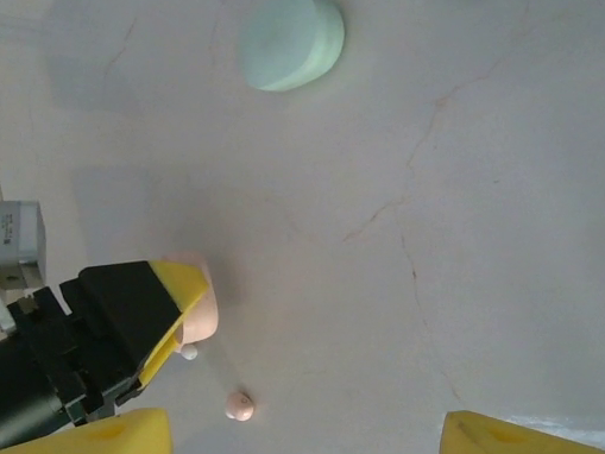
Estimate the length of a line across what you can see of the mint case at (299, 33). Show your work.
Physical size ≈ 5.8 cm
Edges: (239, 64), (342, 13)
Size in pixels = √((342 - 239)² + (64 - 13)²) = 115 px
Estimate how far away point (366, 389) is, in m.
0.250
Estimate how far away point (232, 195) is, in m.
0.304
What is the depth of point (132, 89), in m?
0.374
